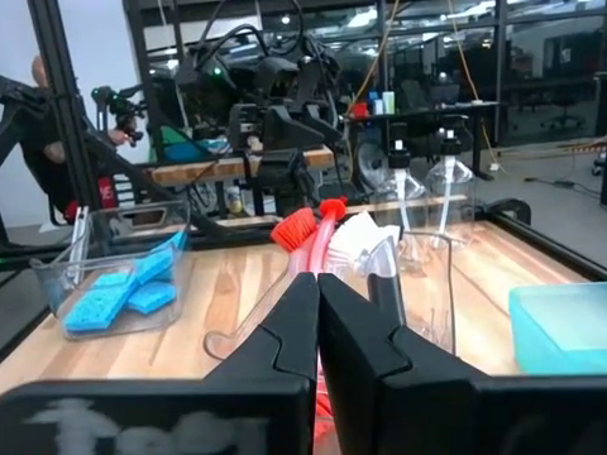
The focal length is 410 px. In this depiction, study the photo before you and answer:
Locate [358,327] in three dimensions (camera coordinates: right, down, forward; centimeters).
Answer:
(1.0, 1.8, 7.4)

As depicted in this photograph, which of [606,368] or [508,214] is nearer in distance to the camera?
[606,368]

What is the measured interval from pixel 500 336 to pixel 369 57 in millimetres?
4263

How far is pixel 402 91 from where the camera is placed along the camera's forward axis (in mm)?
4347

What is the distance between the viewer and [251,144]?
522mm

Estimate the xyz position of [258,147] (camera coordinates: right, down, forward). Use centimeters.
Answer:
(-5.8, -10.3, 52.7)

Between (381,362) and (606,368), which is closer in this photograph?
(381,362)

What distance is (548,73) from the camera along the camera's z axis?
4.418m

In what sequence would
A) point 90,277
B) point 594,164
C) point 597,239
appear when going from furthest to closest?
point 594,164 > point 597,239 > point 90,277

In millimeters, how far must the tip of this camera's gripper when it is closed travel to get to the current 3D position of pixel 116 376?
396

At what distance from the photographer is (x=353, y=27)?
4.151 meters

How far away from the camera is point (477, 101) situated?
4.418m

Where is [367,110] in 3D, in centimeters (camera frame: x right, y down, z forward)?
(63.8, -118.1, 418.1)

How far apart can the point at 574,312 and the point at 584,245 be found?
273.6 centimetres

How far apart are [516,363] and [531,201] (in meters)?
3.699

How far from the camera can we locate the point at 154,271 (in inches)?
22.31

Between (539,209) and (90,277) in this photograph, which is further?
(539,209)

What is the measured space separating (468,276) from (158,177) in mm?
1484

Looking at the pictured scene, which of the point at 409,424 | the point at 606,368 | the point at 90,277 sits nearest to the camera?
the point at 409,424

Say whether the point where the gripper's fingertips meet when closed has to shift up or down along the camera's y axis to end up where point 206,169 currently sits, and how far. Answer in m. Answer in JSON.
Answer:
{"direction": "up", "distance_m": 0.261}

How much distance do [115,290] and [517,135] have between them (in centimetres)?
494.0

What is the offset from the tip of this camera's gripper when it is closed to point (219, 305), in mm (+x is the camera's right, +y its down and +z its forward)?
(-120, 87, 445)

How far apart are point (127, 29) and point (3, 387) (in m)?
3.852

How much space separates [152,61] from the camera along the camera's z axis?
3.487 metres

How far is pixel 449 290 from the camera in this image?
53.7 cm

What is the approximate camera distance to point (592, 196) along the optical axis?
3565mm

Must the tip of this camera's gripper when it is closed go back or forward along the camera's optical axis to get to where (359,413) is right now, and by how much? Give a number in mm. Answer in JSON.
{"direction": "back", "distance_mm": 39}
